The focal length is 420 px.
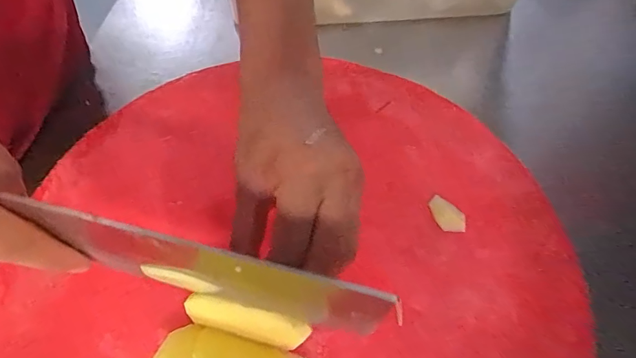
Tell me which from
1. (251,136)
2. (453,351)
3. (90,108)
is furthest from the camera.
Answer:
(90,108)

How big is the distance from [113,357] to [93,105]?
285 mm

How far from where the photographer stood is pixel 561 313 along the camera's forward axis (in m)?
0.308

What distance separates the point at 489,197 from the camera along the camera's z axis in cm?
35.8

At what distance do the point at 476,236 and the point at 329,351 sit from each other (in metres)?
0.150

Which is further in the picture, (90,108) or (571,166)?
(571,166)

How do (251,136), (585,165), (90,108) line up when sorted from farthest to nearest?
(585,165), (90,108), (251,136)

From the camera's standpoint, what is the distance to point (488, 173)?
14.47 inches

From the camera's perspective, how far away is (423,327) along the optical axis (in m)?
0.312

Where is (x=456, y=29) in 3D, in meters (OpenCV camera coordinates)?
(0.188, -0.203, 0.573)

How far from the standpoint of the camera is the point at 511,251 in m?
0.336

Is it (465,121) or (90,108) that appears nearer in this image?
(465,121)

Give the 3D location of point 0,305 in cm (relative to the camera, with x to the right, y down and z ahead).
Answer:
(-23.1, 9.2, 30.7)

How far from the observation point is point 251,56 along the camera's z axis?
0.291 metres

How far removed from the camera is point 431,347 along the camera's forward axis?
305 millimetres

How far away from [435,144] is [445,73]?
0.230 meters

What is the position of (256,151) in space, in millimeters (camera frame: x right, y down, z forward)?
(-37, -17, 259)

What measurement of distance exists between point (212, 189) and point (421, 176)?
7.20 inches

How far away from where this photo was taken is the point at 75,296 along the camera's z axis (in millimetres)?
312

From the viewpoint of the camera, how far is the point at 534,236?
0.340m

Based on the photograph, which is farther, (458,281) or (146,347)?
(458,281)

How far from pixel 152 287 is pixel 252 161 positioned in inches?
5.33

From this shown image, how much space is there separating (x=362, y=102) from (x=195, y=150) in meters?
0.165
